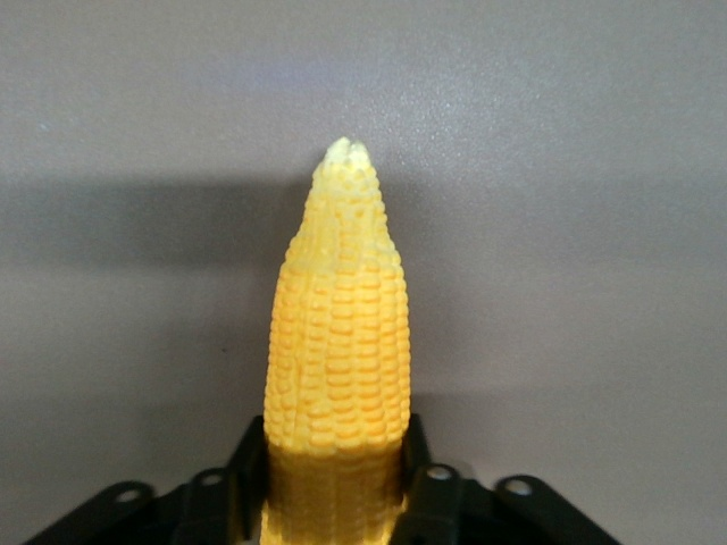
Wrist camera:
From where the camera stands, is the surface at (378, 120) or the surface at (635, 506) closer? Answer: The surface at (378, 120), I think.
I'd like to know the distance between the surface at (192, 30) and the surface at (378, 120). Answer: Just about 6 centimeters.
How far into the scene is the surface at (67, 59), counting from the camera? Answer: Approximately 13 centimeters.
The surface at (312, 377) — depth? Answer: The surface at (312, 377) sits about 12 centimeters away.
